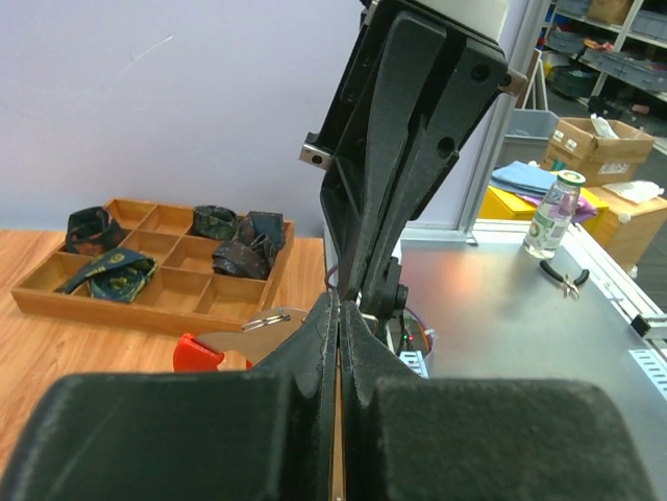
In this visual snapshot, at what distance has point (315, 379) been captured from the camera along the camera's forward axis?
0.07 m

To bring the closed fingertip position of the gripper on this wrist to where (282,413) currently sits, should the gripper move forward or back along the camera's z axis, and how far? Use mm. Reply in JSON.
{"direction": "back", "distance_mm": 114}

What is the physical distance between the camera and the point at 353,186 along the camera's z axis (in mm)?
198

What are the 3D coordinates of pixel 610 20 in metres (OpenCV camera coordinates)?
(2.911, -2.515, 4.334)

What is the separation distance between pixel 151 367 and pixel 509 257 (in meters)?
0.66

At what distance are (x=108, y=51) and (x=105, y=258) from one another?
1.058ft

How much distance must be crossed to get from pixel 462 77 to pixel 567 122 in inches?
63.12

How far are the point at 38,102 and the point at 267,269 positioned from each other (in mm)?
472

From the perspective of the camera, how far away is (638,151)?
146.4 cm

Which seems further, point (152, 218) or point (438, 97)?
point (152, 218)

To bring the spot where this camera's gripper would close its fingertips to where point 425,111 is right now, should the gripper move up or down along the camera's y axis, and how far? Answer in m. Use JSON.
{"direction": "up", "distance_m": 0.081}

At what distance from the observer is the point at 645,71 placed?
3.85 meters

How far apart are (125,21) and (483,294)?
0.72 metres

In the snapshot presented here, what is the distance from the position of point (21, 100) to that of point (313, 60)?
481 millimetres

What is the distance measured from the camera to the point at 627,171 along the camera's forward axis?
1513 millimetres

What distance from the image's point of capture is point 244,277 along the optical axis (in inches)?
24.12

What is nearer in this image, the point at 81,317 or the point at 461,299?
the point at 81,317

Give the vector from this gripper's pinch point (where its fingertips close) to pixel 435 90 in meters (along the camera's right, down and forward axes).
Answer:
(0.042, -0.089, 0.025)

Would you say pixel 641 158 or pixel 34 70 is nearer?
pixel 34 70

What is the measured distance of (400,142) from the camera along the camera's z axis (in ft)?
0.57

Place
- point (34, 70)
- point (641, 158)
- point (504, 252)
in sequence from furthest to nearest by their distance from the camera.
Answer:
point (641, 158) > point (504, 252) > point (34, 70)

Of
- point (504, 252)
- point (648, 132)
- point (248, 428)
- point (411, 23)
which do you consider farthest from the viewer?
point (648, 132)

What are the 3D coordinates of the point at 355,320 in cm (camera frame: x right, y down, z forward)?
(0.4, 1.9, 11.4)

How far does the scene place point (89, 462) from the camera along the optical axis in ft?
0.10

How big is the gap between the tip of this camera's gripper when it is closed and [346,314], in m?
0.03

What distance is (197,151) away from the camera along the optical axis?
732mm

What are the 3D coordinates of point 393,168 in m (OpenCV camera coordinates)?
(0.023, -0.037, 0.176)
